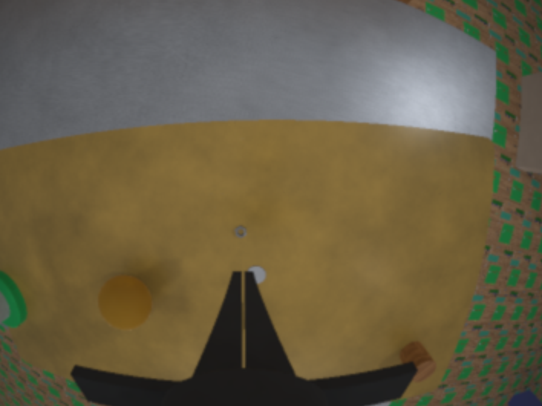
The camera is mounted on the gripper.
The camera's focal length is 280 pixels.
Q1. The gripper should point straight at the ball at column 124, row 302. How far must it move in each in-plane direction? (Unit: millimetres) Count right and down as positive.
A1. (-106, 59)

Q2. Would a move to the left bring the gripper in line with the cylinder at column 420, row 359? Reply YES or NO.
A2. NO.

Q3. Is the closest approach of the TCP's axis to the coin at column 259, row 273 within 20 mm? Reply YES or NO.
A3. NO.

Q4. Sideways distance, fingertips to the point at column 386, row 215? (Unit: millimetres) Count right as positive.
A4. 137

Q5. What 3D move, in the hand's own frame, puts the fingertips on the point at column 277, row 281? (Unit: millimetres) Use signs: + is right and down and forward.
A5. (34, 58, 82)

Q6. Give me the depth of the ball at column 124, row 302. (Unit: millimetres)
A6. 225

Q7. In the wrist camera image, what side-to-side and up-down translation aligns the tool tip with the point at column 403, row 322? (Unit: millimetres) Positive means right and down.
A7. (182, 114)

